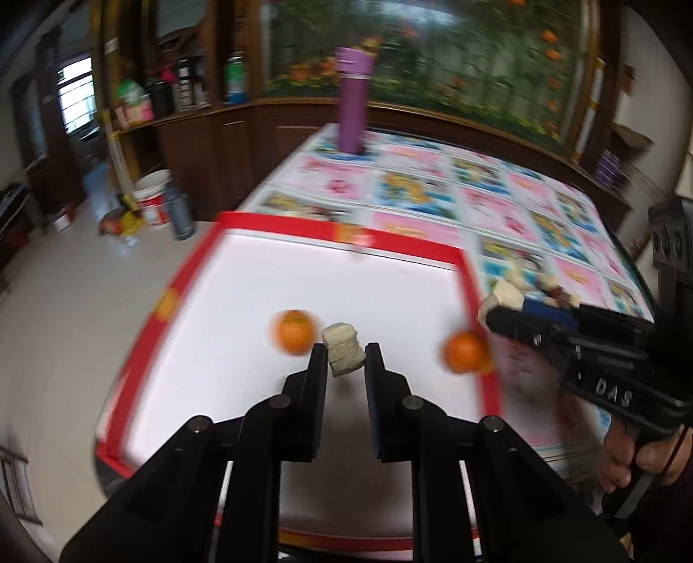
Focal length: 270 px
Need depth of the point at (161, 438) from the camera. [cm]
13.1cm.
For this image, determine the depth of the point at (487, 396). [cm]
16.3cm.
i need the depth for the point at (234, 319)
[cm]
20.5cm.
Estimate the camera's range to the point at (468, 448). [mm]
62mm.
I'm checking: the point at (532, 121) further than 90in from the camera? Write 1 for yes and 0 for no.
0
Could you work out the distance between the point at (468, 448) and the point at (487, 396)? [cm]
12.7cm.
